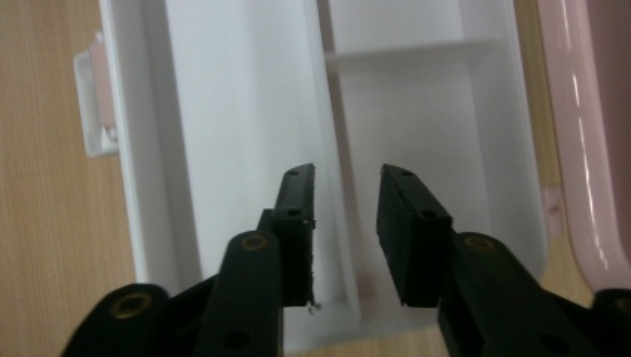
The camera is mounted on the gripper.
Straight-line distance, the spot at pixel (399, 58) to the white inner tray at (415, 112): 1.0 inches.
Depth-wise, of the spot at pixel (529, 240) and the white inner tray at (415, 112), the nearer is the spot at pixel (529, 240).
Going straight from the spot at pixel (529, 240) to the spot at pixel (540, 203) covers 0.6 inches.
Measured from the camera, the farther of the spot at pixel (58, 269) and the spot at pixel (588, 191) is the spot at pixel (58, 269).
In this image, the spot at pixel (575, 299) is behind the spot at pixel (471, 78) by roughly 4.8 inches.
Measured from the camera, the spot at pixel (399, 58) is 5.4 inches away.
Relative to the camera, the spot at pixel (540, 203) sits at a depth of 4.9 inches.
